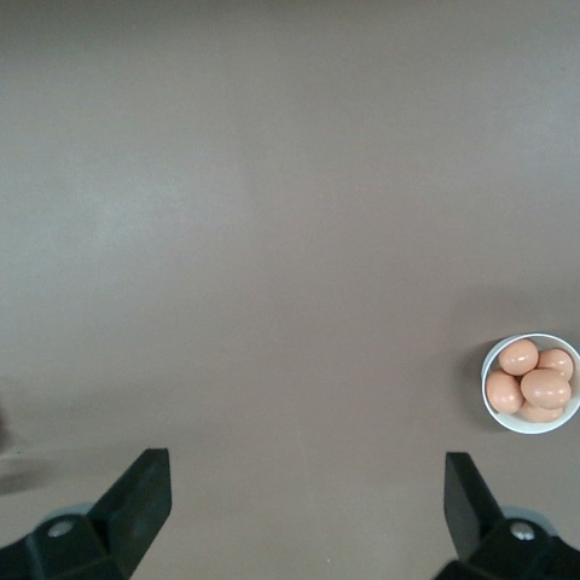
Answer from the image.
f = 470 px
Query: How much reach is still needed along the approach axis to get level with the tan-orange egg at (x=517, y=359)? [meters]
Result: Approx. 0.349 meters.
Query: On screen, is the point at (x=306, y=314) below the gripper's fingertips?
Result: No.
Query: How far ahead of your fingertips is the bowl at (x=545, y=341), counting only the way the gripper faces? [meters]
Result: Approx. 0.371 meters.
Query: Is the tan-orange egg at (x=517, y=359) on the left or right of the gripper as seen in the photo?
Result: Right.
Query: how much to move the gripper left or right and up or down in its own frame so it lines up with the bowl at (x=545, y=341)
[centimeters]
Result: 24.9 centimeters to the right, then 4.1 centimeters down.
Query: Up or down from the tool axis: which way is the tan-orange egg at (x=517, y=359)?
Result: Down.
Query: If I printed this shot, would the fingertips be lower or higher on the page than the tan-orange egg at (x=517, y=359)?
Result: Lower.
